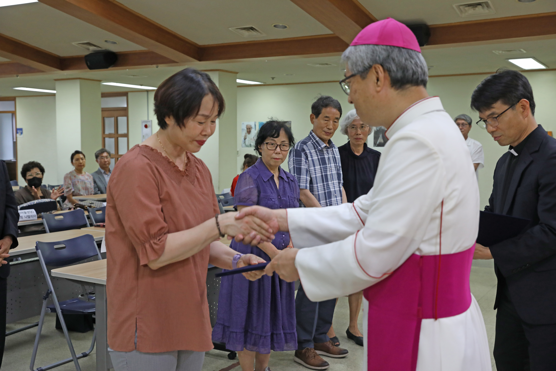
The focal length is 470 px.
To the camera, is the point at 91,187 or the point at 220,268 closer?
the point at 220,268

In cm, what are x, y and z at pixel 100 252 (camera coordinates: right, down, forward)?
(-166, 63, 440)

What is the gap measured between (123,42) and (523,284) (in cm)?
804

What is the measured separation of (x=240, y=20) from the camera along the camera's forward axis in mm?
6887

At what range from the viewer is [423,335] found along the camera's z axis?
1.30m

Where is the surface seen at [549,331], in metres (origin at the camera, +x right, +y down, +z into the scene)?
(1.15, 0.62, 1.98)

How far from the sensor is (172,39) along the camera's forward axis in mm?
7910

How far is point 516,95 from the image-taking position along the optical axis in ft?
6.78

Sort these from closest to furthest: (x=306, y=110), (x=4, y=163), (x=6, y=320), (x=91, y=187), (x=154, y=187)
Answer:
(x=154, y=187) → (x=4, y=163) → (x=6, y=320) → (x=91, y=187) → (x=306, y=110)

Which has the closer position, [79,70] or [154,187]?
[154,187]

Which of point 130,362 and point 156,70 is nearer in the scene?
point 130,362

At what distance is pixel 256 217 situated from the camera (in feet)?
5.56

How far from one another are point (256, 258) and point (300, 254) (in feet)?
2.10

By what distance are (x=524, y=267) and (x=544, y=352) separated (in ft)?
1.19

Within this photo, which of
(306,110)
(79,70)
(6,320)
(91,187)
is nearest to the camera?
(6,320)

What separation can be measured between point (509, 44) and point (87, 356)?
24.3 ft

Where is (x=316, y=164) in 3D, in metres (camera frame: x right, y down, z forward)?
(0.31, -0.17, 3.78)

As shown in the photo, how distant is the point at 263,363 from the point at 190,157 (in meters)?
1.99

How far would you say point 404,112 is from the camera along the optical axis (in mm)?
1350

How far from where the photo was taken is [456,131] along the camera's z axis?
1333mm

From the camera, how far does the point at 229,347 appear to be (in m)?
3.02

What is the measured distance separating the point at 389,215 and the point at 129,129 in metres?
13.6

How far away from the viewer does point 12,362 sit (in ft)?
12.5
